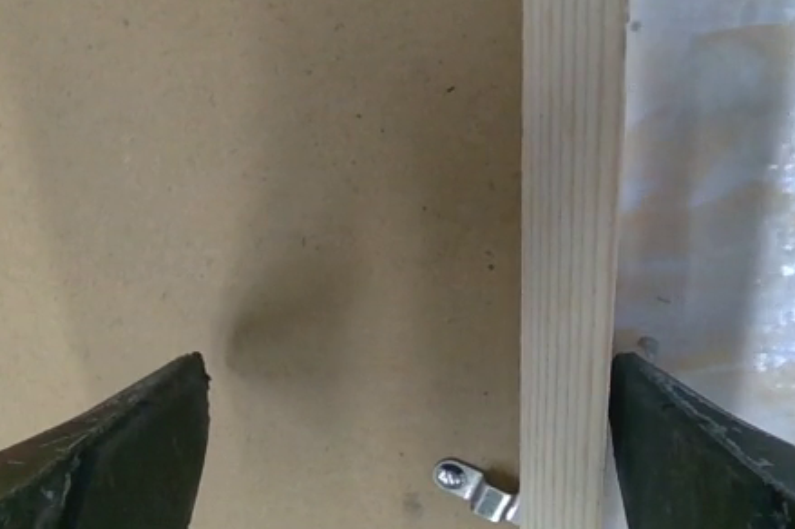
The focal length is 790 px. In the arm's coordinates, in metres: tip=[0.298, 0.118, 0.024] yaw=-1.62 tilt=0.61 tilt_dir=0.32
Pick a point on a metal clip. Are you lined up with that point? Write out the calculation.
Metal clip: at (457, 475)
Where the gripper would land if lowered vertically: (418, 352)
Gap right in the picture ≈ 0.008 m
Gap up in the picture ≈ -0.027 m
Picture right, in the arm's axes = (cos(yaw), sin(yaw)) = (cos(-1.62), sin(-1.62)) = (-0.049, -0.999)
Picture up, in the arm's axes = (-sin(yaw), cos(yaw)) = (0.999, -0.049)
Move = gap right × picture right + gap up × picture up = 0.008 × (-0.049, -0.999) + (-0.027) × (0.999, -0.049) = (-0.027, -0.007) m
Goal = tip + move = (0.298, 0.118) + (-0.027, -0.007) = (0.271, 0.111) m
Distance to move = √((-0.027)² + (-0.007)²) = 0.028 m
Lined up (within 0.02 m)? 0.028 ≥ 0.02, so no
